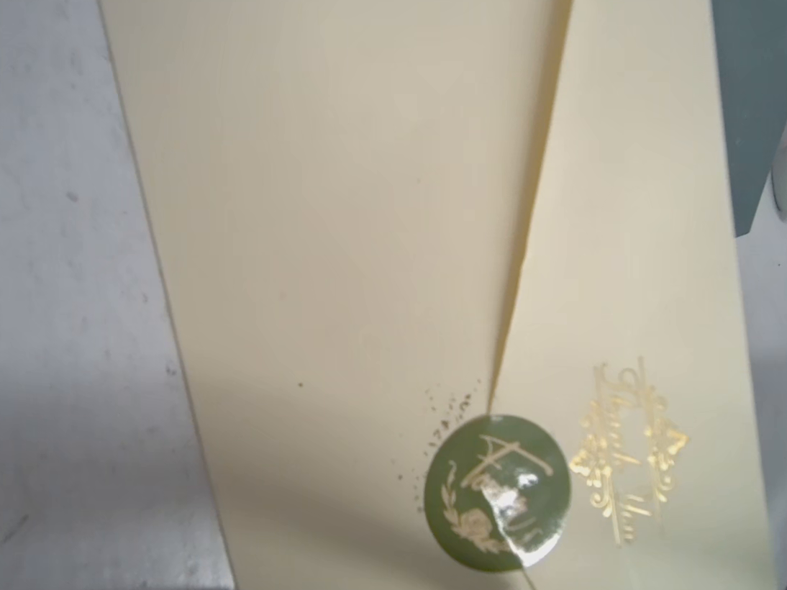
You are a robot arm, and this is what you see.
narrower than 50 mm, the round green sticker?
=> Yes.
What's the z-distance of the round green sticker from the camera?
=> About 97 mm.
